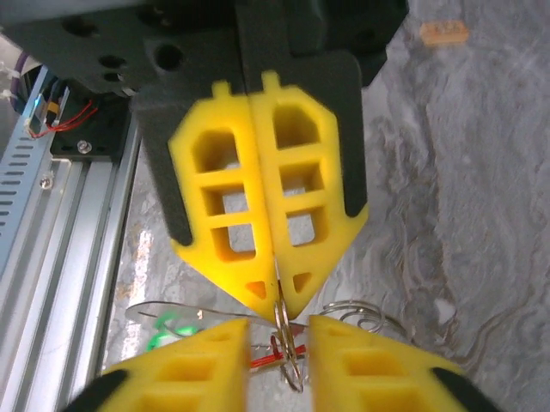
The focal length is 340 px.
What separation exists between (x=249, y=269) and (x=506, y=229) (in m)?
0.352

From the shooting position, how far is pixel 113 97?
37.1cm

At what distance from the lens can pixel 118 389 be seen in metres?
0.059

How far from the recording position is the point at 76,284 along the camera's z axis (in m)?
0.290

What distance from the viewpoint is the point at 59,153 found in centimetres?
34.0

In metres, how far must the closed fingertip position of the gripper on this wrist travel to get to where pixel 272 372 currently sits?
0.201

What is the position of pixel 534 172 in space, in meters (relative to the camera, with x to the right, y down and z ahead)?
(0.295, -0.038, 0.378)

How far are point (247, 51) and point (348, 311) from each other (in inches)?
10.43

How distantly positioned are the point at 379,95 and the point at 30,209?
0.402 meters

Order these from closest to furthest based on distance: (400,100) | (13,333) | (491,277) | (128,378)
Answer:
(128,378), (13,333), (491,277), (400,100)

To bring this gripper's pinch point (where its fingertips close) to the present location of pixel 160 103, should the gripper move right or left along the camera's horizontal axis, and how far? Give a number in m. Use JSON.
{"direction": "left", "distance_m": 0.027}

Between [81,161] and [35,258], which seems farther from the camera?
[81,161]

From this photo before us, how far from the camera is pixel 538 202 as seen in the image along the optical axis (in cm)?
36.0

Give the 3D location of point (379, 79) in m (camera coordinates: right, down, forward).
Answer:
(0.133, -0.164, 0.431)

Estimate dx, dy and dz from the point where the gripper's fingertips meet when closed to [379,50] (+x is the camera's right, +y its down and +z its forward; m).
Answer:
(0.034, -0.089, 0.021)

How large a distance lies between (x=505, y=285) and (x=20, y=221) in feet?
1.515

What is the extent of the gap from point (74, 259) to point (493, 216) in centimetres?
41.4

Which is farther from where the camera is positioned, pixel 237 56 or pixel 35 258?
pixel 35 258

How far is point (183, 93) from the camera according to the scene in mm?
76

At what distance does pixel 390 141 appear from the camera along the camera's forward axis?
1.263ft

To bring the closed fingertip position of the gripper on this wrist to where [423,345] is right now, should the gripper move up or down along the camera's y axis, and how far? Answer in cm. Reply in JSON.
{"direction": "down", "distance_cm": 8.4}

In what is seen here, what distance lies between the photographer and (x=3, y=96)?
373 millimetres

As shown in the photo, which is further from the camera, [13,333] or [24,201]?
[24,201]

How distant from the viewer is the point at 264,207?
0.275 feet

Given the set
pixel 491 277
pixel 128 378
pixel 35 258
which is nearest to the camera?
pixel 128 378

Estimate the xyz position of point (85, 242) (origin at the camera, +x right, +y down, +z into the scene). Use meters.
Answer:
(-0.176, 0.033, 0.308)

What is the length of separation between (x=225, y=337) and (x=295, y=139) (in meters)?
0.053
